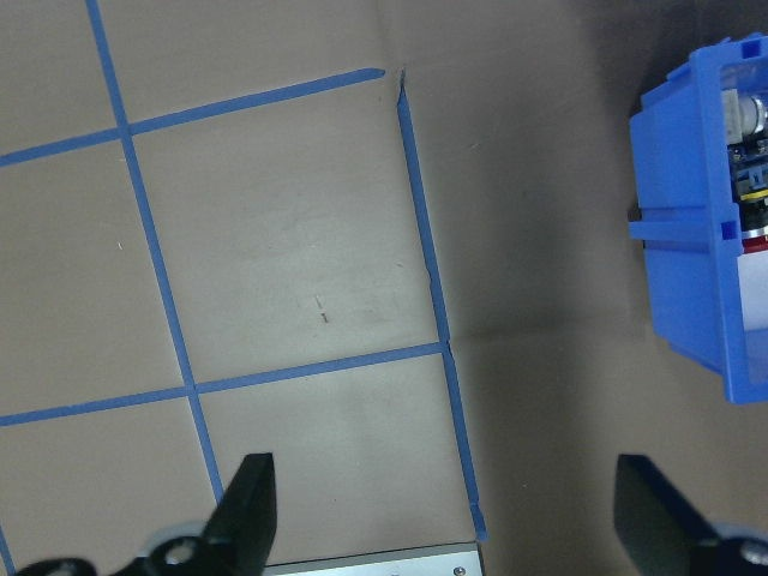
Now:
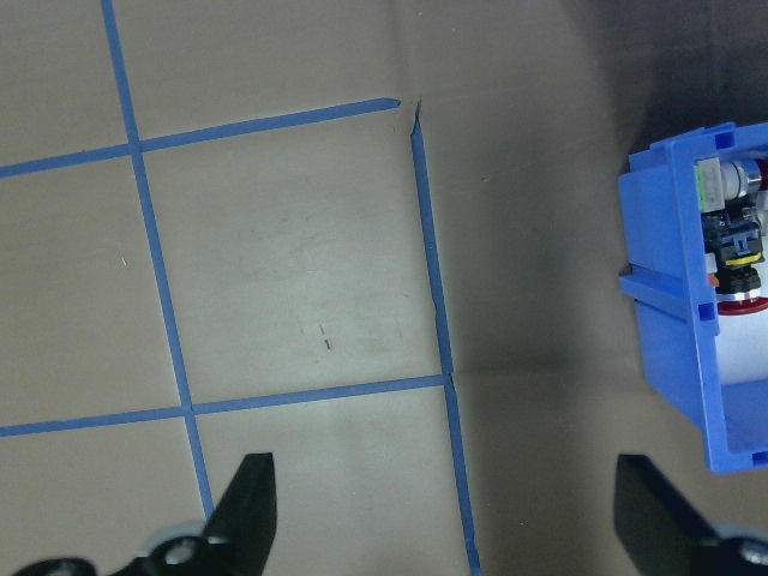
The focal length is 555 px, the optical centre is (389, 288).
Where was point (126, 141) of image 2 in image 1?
[115, 124]
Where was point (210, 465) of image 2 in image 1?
[216, 443]
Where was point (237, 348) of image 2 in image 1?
[235, 326]
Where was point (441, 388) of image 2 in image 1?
[438, 355]
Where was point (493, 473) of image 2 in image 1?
[495, 437]
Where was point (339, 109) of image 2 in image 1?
[324, 82]
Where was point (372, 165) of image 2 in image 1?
[360, 136]
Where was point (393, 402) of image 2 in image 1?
[392, 372]
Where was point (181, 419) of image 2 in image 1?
[185, 399]
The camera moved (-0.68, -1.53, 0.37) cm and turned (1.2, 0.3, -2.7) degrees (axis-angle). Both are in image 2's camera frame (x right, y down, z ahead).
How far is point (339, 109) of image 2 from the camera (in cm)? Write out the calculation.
In image 1: (324, 82)
Lens distortion: small
With the camera's turn undone = (324, 82) rotated by (-1.2, -0.3, 2.7) degrees = (331, 92)
Shift in y = 92 - 109 = -17 px
Pixels from centre = 92 - 288 = -196 px
Depth = (focal length * move down - pixels from centre * move ahead) / shift = (555 * (-1.53) - (-196) * 0.37) / (-17) = (-849.15 - (-72.52)) / (-17) = -776.63 / (-17) = 45.7 cm
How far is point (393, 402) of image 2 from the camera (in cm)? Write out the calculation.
In image 1: (392, 372)
Lens distortion: small
With the camera's turn undone = (392, 372) rotated by (-1.2, -0.3, 2.7) degrees = (385, 384)
Shift in y = 384 - 402 = -18 px
Pixels from centre = 384 - 288 = 96 px
Depth = (focal length * move down - pixels from centre * move ahead) / shift = (555 * (-1.53) - 96 * 0.37) / (-18) = (-849.15 - 35.52) / (-18) = -884.67 / (-18) = 49.1 cm
